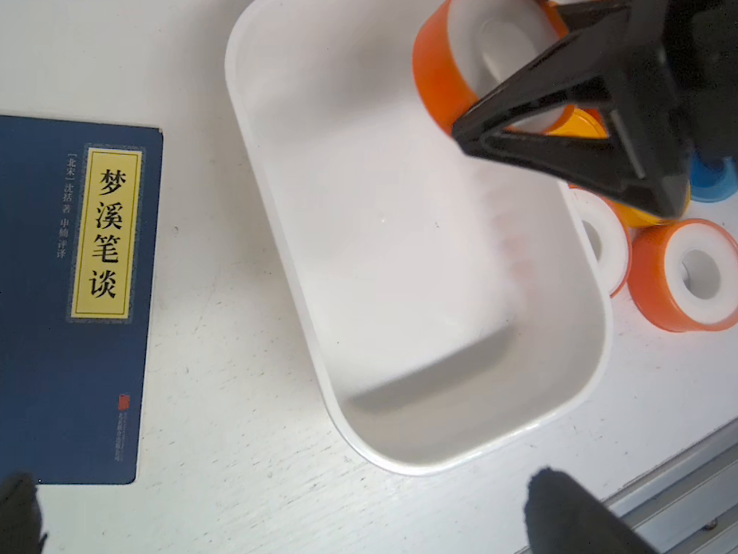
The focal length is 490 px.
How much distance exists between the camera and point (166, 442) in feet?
0.881

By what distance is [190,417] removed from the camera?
0.897 ft

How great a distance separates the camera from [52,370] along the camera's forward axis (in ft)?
0.798

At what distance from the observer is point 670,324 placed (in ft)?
1.193

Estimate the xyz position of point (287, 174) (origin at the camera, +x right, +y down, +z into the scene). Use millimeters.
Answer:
(-52, -60, 297)

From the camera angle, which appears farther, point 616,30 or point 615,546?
point 616,30

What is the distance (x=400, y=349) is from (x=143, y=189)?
17.8 centimetres

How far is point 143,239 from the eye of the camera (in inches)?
10.33

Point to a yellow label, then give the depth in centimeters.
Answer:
(106, 235), 25.7 centimeters

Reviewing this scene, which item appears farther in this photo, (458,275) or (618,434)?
(618,434)

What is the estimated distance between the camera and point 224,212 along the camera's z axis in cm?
28.7

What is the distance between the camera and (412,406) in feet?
1.006

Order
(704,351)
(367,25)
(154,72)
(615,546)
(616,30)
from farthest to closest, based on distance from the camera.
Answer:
(704,351)
(367,25)
(154,72)
(616,30)
(615,546)

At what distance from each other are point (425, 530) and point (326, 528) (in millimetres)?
59

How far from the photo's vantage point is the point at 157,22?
285mm

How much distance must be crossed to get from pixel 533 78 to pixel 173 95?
216 mm

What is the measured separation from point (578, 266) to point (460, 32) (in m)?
0.141

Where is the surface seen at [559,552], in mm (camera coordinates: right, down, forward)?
(32, 44, 96)
